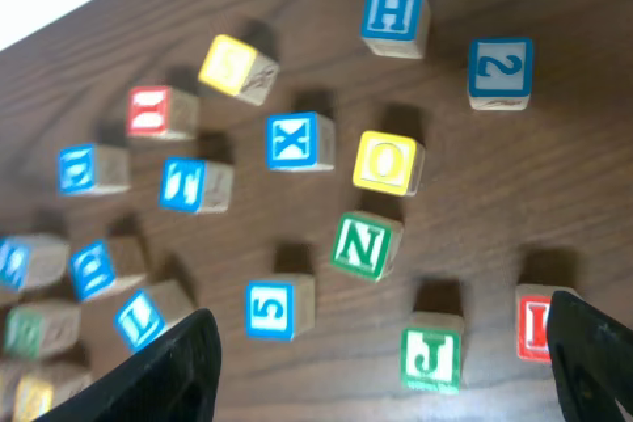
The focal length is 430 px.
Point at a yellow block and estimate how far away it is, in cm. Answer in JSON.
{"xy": [231, 57], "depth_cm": 25.6}
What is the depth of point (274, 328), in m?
0.24
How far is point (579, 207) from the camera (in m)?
0.23
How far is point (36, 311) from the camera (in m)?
0.29
